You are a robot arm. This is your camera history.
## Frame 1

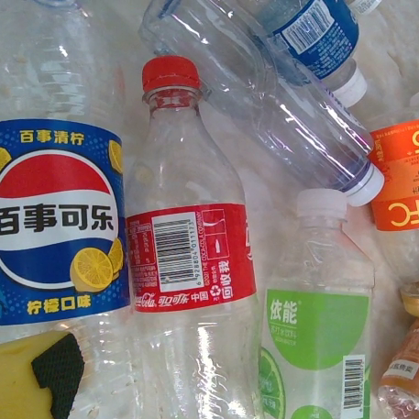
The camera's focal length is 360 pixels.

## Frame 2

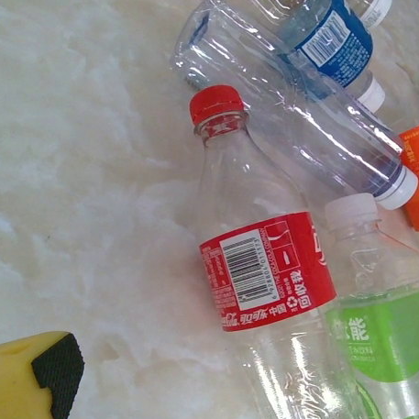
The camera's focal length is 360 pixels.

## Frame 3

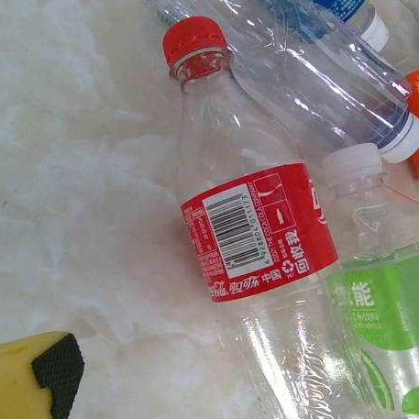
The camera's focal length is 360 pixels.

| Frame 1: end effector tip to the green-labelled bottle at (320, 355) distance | 0.114 m |
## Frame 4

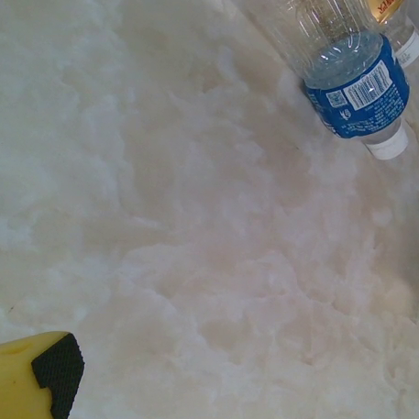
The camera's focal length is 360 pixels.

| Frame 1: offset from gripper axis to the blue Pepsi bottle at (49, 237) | 0.078 m to the left and 0.007 m up |
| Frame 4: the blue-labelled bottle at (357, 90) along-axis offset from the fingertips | 0.174 m |
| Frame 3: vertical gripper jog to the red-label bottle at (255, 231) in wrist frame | 0.007 m up |
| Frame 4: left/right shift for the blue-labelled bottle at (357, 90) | 0.064 m to the right |
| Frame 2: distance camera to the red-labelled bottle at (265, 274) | 0.162 m |
